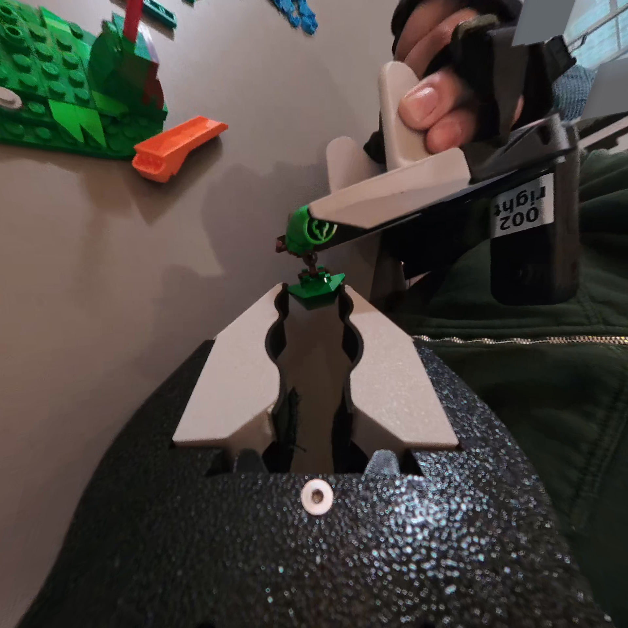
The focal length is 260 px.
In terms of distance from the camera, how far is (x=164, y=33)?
16.0 centimetres

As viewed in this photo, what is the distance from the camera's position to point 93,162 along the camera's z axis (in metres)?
0.12

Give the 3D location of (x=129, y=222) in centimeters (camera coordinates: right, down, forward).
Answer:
(-8.9, -4.4, 12.7)

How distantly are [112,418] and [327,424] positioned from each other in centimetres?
12.5

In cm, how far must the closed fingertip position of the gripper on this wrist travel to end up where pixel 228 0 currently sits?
24.2

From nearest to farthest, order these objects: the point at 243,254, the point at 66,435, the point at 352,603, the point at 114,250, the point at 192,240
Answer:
the point at 352,603, the point at 66,435, the point at 114,250, the point at 192,240, the point at 243,254

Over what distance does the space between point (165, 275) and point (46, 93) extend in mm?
81

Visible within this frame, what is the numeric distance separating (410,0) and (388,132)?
0.09 meters

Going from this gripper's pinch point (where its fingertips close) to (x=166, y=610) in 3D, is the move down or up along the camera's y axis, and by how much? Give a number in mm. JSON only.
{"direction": "down", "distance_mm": 57}

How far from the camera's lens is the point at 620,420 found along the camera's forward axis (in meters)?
0.16

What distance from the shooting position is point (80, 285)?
0.11m

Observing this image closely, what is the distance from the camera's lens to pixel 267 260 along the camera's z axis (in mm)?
179

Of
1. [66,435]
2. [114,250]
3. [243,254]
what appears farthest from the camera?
[243,254]

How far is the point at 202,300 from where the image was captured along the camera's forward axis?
5.64 inches

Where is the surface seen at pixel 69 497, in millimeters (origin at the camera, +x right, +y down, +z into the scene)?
(-89, 67, 95)

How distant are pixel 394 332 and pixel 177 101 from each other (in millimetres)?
184

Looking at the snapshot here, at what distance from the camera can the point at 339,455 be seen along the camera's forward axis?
7.37 inches

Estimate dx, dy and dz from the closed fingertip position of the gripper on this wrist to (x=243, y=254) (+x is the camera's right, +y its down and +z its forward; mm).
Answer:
(-45, -23, 15)

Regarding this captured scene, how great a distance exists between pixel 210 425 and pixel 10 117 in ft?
0.47

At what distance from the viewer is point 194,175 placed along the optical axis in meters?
0.15

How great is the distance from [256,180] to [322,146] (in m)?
0.10

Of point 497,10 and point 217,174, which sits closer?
point 497,10

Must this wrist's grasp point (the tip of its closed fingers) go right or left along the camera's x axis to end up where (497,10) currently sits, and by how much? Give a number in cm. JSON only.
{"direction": "right", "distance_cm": 8.0}

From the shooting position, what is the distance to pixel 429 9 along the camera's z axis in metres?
0.12

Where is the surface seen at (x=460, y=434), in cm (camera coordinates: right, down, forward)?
(3.6, 3.0, 6.5)

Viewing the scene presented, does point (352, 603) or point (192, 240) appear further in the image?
point (192, 240)

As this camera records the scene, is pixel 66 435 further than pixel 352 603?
Yes
